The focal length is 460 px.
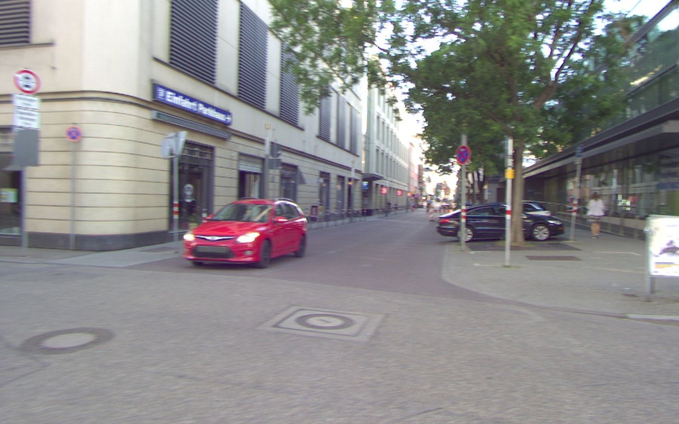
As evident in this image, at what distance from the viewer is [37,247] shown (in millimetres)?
12609

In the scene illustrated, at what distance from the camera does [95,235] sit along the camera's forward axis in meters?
12.5

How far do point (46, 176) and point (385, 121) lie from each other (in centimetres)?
5508

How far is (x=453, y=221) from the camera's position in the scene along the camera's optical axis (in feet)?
59.2

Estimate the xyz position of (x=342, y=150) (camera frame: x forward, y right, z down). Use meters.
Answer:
(38.92, 0.25, -5.13)

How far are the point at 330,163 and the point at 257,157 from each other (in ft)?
43.8

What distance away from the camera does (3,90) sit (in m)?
13.1

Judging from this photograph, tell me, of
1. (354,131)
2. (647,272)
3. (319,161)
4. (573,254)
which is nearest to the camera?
(647,272)

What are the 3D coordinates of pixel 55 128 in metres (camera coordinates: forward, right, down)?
(12.59, -8.02, -2.25)

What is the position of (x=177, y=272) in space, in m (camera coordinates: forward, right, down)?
(8.60, -3.08, 1.10)

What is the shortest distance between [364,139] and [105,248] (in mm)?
43019

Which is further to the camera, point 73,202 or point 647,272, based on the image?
point 73,202

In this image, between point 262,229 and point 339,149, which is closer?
point 262,229

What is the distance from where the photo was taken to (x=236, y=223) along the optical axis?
9750 mm

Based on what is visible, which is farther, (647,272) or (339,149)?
(339,149)

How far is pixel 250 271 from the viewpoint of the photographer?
29.1 ft

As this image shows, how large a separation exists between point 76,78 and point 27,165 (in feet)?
9.51

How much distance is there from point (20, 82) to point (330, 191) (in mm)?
25339

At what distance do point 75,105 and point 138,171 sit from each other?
239cm

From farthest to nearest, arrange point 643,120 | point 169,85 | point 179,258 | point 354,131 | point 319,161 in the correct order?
1. point 354,131
2. point 319,161
3. point 643,120
4. point 169,85
5. point 179,258

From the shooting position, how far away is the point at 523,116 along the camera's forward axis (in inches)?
542

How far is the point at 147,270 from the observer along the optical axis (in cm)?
873

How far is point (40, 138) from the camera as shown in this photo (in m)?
12.8
